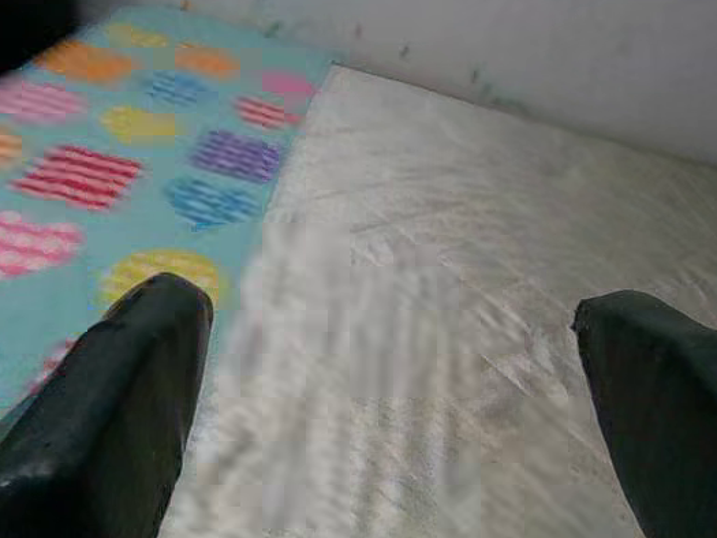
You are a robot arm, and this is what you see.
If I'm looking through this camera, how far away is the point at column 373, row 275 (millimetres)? I'd estimate 738 mm.
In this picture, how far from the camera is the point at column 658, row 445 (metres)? About 0.079 m from the camera.
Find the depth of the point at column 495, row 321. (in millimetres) Approximately 725 mm.
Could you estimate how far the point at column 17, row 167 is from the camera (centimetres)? 73.1 cm, roughly.
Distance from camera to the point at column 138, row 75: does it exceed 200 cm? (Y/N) N
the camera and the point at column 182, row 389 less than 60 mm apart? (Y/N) N
